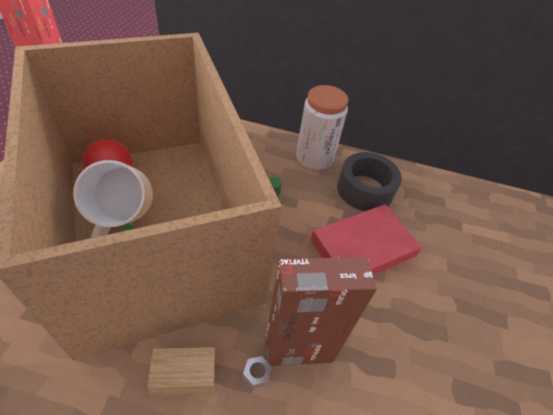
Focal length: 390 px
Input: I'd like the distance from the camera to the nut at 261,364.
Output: 49.8 centimetres.
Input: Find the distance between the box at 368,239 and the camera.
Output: 62.5 centimetres.
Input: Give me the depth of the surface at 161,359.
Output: 47.1 centimetres.
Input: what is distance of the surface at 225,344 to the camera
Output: 52.1 centimetres.
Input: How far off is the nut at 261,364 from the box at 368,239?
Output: 25.9 centimetres.
